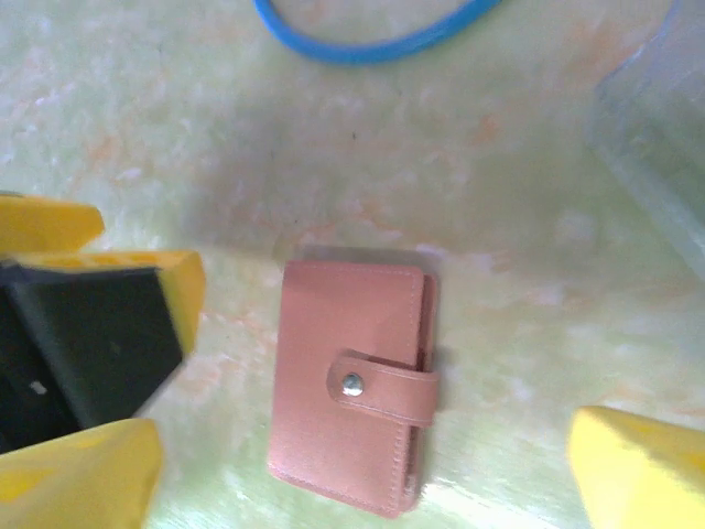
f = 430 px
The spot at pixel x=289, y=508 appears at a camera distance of 22.1 centimetres.
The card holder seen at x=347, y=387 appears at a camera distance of 18.7 centimetres.
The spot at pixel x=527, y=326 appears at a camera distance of 17.0 centimetres.
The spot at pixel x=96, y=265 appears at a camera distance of 12.6 centimetres.
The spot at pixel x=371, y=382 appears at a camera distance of 18.4 centimetres.
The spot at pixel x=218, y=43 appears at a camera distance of 26.9 centimetres.
